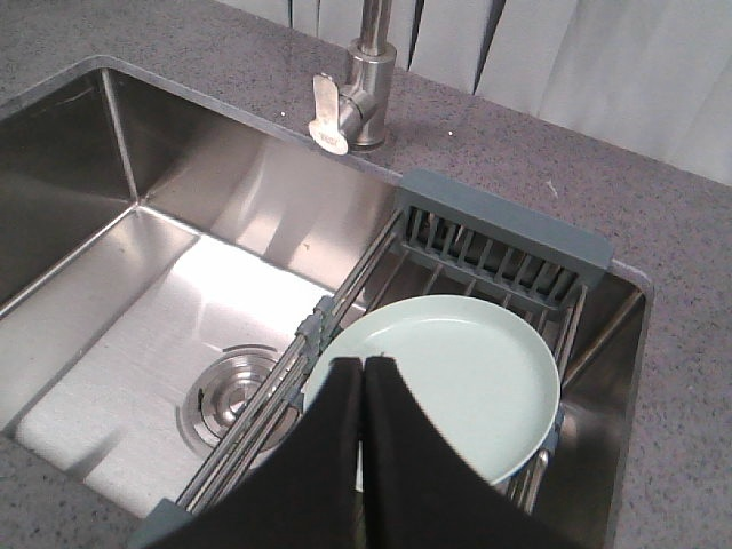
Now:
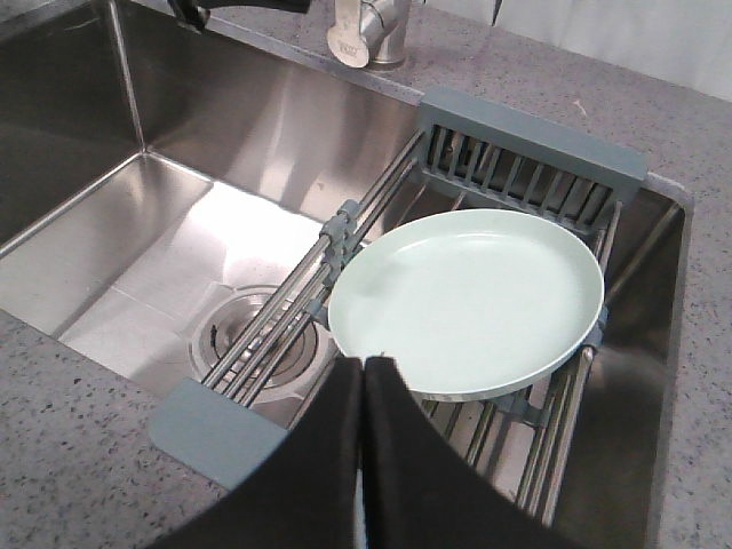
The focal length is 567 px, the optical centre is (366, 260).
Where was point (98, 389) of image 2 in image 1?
[82, 511]
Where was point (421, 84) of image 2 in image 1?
[400, 165]
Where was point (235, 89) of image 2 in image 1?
[223, 157]
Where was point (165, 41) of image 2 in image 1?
[156, 110]
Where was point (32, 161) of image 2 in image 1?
[27, 227]
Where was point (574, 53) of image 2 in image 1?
[550, 124]
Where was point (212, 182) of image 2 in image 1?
[199, 235]
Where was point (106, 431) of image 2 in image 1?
out of view
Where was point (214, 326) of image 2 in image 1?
[201, 390]
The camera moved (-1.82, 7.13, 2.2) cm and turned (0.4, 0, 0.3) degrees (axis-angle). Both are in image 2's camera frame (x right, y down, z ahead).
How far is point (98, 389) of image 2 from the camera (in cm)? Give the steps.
In image 1: (82, 511)
Lens distortion: small
With the camera's turn undone = (82, 511) rotated by (-0.4, 0, -0.3) degrees = (82, 517)
Shift in y = 517 - 389 = 128 px
Pixels from centre = 517 - 260 = 257 px
Depth = (focal length * move down - pixels from centre * move ahead) / shift = (567 * 7.13 - 257 * 2.2) / 128 = (4042.71 - 565.4) / 128 = 3477.31 / 128 = 27.2 cm
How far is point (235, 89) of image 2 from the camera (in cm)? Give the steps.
In image 1: (223, 157)
Lens distortion: small
With the camera's turn undone = (223, 157) rotated by (-0.4, 0, -0.3) degrees = (223, 162)
Shift in y = 162 - 89 = 73 px
Pixels from centre = 162 - 260 = -98 px
Depth = (focal length * move down - pixels from centre * move ahead) / shift = (567 * 7.13 - (-98) * 2.2) / 73 = (4042.71 - (-215.6)) / 73 = 4258.31 / 73 = 58.3 cm
